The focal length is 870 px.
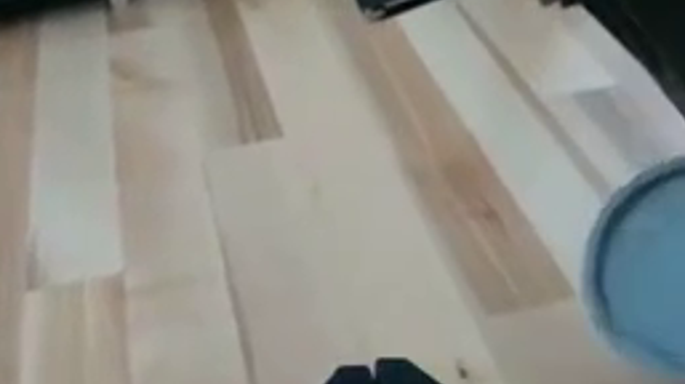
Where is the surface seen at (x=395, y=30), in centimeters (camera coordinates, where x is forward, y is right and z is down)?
(53.9, 3.1, -9.8)

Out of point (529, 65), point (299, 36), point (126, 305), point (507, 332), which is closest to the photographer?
point (507, 332)

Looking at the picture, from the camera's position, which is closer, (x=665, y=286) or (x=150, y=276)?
(x=665, y=286)

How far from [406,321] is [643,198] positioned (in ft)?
0.362

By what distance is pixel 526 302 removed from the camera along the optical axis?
348 millimetres

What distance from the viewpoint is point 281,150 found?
0.442 metres

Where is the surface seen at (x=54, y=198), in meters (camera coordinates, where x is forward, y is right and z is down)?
(0.423, -0.144, 0.003)

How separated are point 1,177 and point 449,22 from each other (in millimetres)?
280

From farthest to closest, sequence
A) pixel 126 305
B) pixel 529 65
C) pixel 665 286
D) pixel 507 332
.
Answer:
pixel 529 65 > pixel 126 305 > pixel 507 332 > pixel 665 286

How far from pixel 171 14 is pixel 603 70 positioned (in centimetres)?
27.7

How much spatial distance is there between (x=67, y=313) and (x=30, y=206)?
0.084 metres

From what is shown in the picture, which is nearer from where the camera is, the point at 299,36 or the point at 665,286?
the point at 665,286

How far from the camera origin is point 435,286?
0.358 metres

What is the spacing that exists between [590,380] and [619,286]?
0.183ft

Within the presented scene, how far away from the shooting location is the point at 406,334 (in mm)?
337

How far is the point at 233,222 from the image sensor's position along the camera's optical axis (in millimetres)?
399

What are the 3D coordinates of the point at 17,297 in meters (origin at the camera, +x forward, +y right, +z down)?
(0.366, -0.142, 0.046)

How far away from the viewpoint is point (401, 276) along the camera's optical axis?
0.364 m

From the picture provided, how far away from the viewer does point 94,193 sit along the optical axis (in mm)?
425

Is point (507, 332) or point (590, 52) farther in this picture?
point (590, 52)

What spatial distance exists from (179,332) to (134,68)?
0.754ft

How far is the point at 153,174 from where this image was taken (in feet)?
1.424

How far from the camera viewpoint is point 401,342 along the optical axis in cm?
33.5
